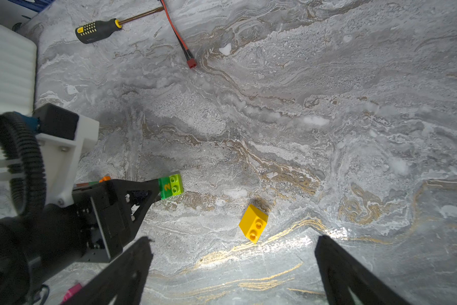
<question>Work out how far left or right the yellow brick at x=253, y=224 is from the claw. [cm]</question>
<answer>2.1 cm right, approximately.</answer>
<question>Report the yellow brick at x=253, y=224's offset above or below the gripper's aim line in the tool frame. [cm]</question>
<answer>Move 10.0 cm down.</answer>
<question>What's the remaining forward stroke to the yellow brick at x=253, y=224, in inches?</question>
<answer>About 4.0 in, forward only.</answer>
